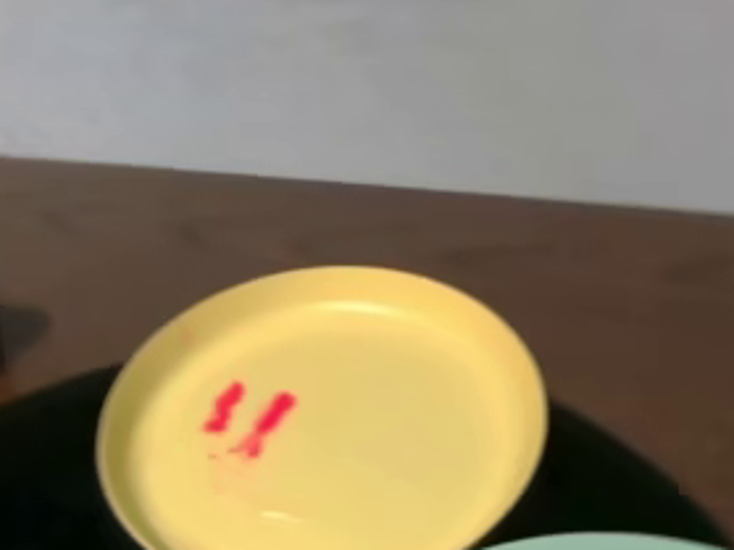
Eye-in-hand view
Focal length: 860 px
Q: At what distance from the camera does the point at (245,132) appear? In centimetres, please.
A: 66.2 cm.
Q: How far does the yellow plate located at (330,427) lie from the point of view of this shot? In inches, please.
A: 14.4 in.
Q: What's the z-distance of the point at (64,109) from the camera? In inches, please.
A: 27.7 in.
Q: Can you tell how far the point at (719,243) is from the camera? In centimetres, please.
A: 54.4 cm.
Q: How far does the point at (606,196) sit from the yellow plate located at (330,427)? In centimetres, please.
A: 31.9 cm.
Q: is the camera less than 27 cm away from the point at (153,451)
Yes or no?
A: No.
